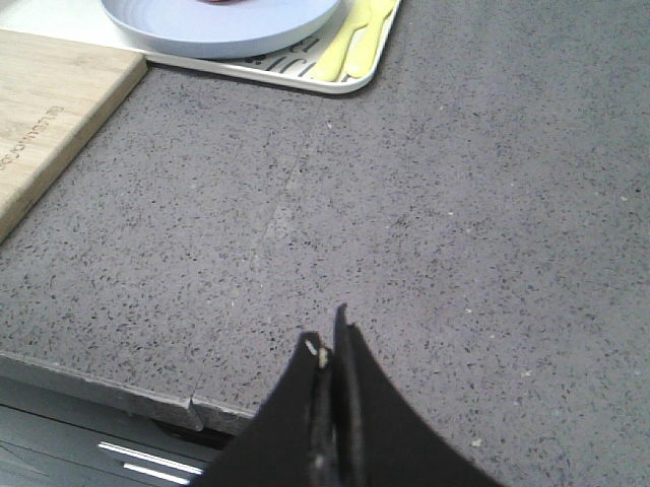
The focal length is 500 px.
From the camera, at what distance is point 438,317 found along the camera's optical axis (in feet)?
0.92

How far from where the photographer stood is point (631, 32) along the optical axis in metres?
0.48

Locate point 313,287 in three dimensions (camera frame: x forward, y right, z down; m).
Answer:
(0.293, -0.005, 0.033)

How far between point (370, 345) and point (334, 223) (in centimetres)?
8.8

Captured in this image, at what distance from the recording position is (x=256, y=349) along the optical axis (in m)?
0.27

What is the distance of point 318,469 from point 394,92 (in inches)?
15.08

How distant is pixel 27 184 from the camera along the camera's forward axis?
330 mm

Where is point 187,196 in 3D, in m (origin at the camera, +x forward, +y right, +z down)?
(0.339, -0.091, -0.024)

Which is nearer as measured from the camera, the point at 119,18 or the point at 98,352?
the point at 98,352

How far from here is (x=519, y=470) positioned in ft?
0.76

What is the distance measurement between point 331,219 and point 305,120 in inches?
4.12

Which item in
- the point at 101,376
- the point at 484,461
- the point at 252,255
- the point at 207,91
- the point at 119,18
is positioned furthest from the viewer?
the point at 119,18

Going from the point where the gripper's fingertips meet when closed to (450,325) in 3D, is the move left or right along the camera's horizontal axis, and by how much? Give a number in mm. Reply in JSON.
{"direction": "right", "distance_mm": 68}

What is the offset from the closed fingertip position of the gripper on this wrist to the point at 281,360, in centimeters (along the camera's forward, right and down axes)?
(14.7, -2.4, 3.6)

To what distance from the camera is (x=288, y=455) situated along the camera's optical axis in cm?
6.8

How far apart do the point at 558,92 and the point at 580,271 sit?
0.604 ft

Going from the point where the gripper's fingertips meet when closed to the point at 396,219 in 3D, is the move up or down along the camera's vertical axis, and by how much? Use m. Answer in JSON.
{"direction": "up", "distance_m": 0.040}

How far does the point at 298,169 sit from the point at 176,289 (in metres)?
0.12

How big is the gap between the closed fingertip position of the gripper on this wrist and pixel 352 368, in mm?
25

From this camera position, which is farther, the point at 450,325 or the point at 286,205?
the point at 286,205

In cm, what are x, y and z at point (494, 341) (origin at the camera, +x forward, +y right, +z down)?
(27.1, 9.3, 5.9)

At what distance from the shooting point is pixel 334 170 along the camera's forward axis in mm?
356

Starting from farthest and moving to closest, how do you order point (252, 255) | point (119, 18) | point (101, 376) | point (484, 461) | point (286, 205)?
point (119, 18) > point (286, 205) > point (252, 255) > point (101, 376) > point (484, 461)

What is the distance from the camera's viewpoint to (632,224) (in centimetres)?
32.5

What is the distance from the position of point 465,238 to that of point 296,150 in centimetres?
13.8

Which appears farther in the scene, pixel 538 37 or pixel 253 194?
pixel 538 37

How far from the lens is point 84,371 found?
0.853ft
